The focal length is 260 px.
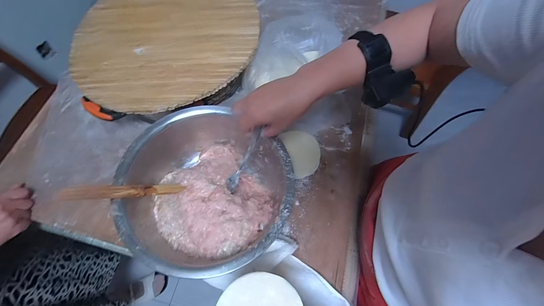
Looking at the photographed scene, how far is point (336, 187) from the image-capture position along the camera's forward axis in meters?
0.515

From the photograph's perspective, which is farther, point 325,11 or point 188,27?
point 325,11

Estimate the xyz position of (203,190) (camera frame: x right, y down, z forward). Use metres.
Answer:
(-0.119, 0.064, 0.439)

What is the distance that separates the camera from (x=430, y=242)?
0.811 ft

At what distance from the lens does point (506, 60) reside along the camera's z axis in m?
0.245

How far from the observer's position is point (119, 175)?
398 mm

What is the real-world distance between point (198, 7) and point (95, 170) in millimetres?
420

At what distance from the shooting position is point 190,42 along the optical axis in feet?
1.752

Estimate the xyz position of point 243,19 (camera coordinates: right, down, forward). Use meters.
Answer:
(-0.060, -0.287, 0.550)

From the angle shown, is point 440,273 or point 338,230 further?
point 338,230

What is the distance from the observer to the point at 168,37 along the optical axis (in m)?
0.541

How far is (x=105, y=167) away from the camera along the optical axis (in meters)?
0.540

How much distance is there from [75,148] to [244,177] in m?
0.399

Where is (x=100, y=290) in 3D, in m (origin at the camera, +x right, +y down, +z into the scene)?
(-0.563, 0.452, 0.837)

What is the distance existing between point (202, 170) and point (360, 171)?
0.332 meters

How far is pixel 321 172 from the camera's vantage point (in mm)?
521

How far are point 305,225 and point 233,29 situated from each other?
16.76 inches

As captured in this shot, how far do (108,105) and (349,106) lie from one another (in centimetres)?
49.2

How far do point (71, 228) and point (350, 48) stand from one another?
23.49 inches

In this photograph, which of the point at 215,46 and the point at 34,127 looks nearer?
the point at 215,46

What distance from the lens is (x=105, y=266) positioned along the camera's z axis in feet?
2.828

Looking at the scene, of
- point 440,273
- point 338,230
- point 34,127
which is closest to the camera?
point 440,273

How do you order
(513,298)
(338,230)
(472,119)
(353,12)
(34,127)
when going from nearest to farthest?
1. (513,298)
2. (338,230)
3. (472,119)
4. (34,127)
5. (353,12)
